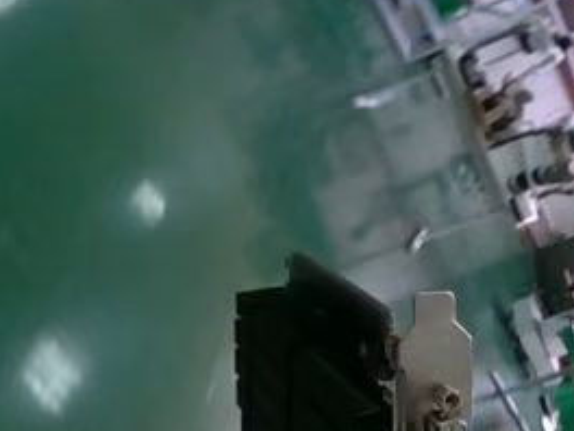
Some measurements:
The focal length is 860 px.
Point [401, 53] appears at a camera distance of 729 cm.
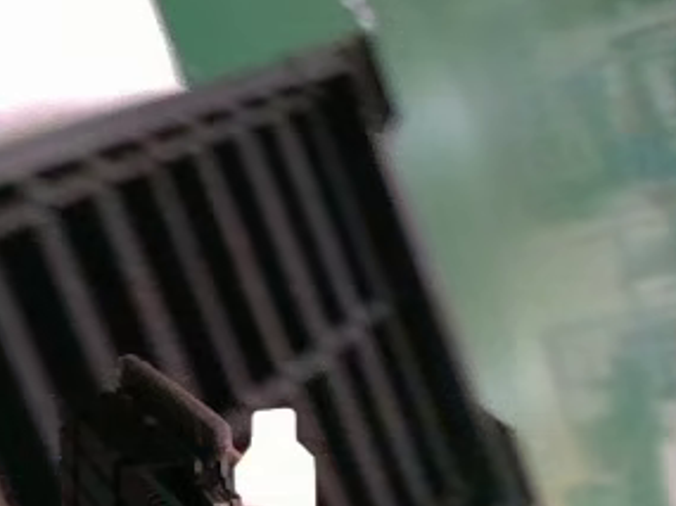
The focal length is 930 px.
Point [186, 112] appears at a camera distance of 45 cm.
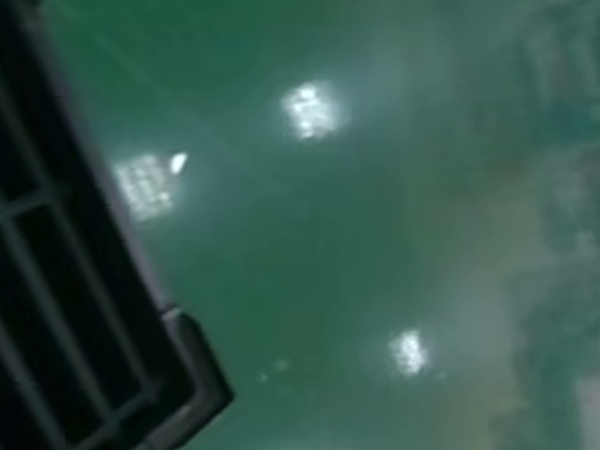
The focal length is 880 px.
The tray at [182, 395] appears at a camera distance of 58 cm.
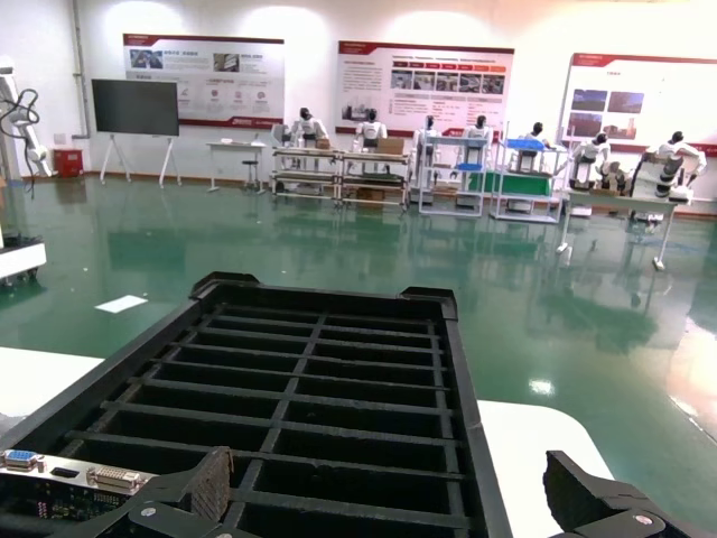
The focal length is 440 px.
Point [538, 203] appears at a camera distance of 719 cm.
